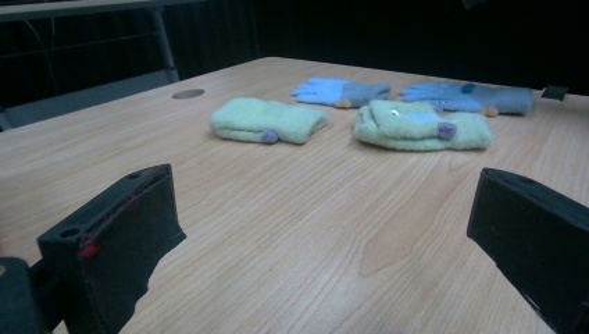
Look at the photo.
Q1. Compare the depth of the spot at pixel (228, 148) and the spot at pixel (439, 262); which is closer to the camera?
A1. the spot at pixel (439, 262)

Q2. The spot at pixel (346, 317) vs the spot at pixel (425, 106), which is nearer the lens?
A2. the spot at pixel (346, 317)

Q3. How far is the spot at pixel (163, 220) from me, looking through this camera?
A3. 8.5 centimetres

